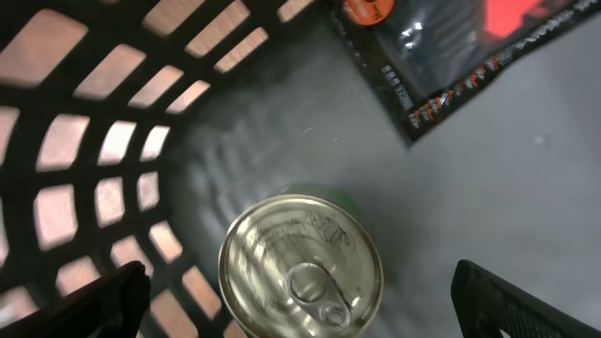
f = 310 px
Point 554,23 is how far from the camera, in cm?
13.4 centimeters.
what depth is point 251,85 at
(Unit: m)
0.155 meters.
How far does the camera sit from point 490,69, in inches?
5.5 inches.
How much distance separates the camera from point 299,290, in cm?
13.4 centimeters.
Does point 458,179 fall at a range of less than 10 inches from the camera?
Yes.
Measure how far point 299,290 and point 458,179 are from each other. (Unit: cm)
9.6 centimeters.
